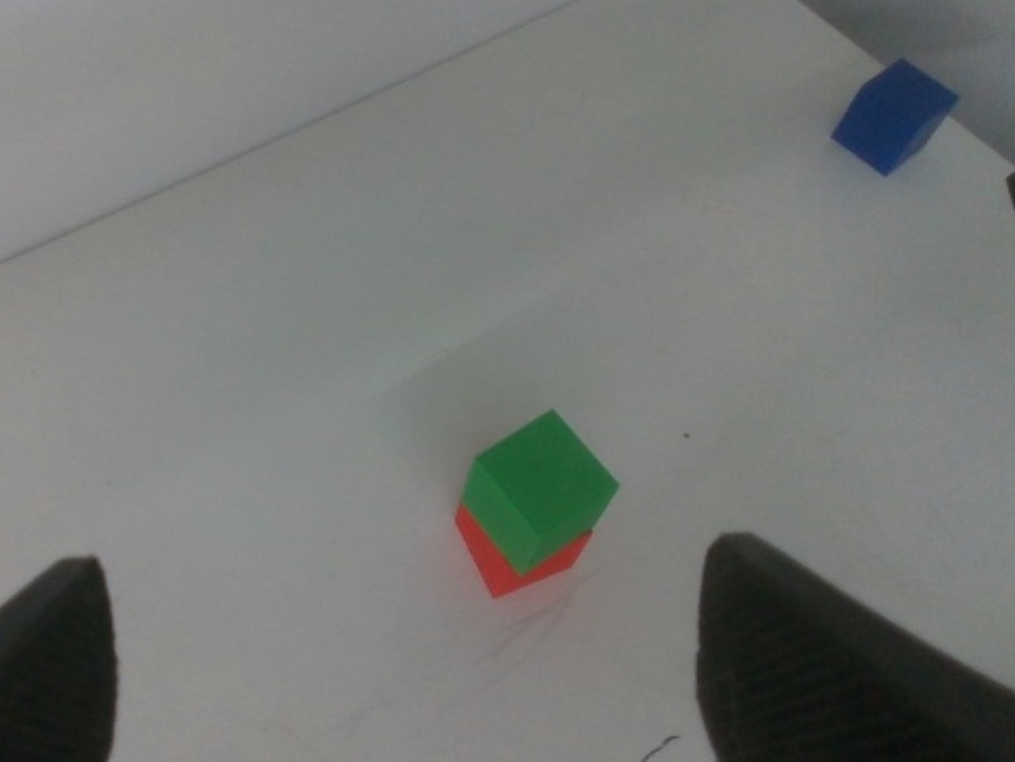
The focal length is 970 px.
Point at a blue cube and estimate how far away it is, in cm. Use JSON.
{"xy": [895, 114], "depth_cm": 70.0}
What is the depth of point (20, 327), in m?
0.627
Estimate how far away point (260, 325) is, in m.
0.635
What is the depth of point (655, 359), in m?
0.626
